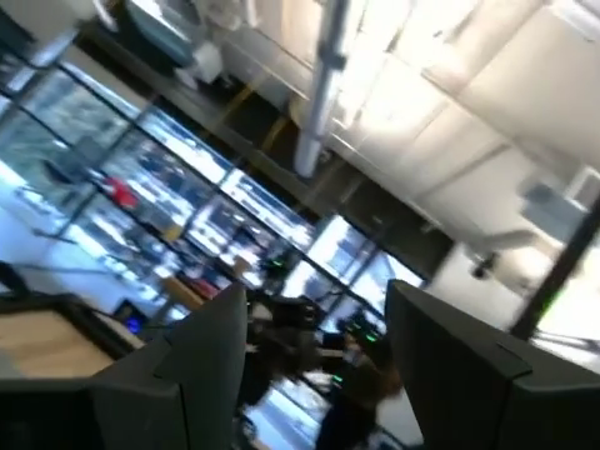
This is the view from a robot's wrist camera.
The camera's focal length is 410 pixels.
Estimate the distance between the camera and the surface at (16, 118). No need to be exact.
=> ~4.0m
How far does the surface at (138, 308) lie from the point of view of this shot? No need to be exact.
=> ~2.5m
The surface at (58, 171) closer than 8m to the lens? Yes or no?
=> Yes
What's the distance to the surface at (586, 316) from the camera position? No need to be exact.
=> ~3.7m
